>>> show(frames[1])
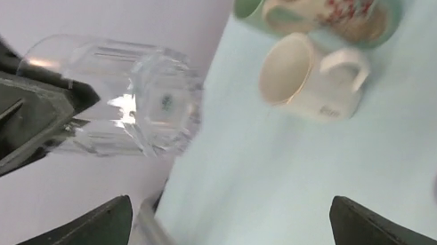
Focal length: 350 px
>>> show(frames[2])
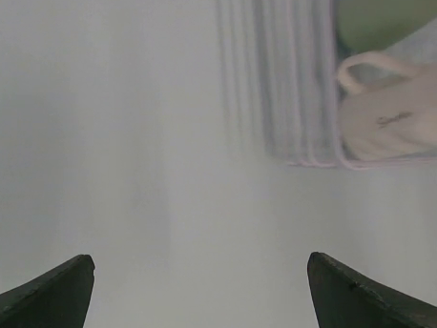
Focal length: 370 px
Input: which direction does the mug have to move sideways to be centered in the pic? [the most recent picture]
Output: left
